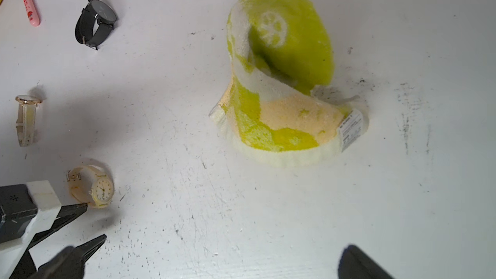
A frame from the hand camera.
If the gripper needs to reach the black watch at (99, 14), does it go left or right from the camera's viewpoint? left
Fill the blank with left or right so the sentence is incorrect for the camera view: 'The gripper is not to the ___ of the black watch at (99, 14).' right
